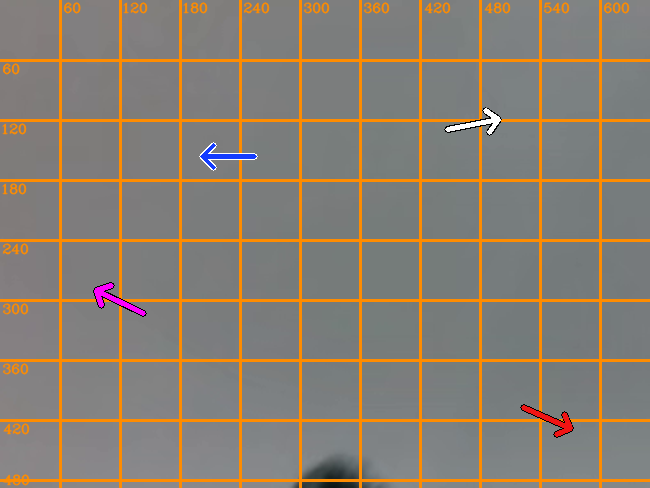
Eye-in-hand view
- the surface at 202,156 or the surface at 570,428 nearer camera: The surface at 202,156
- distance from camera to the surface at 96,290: 34 cm
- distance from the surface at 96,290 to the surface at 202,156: 6 cm
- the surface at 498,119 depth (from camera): 38 cm
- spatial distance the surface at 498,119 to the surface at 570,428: 19 cm
